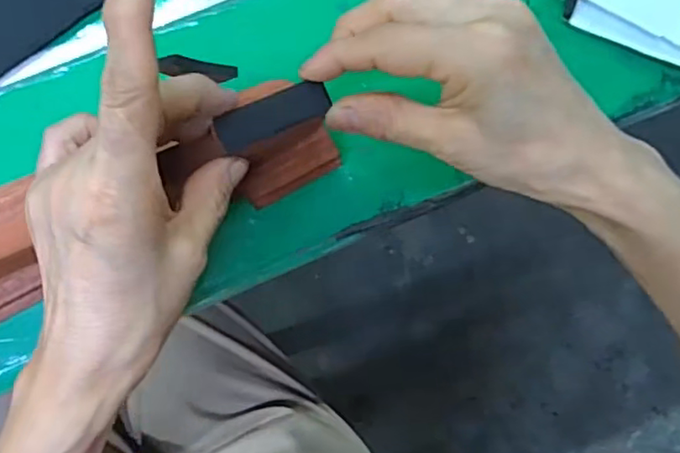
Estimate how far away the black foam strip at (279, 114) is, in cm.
25.8
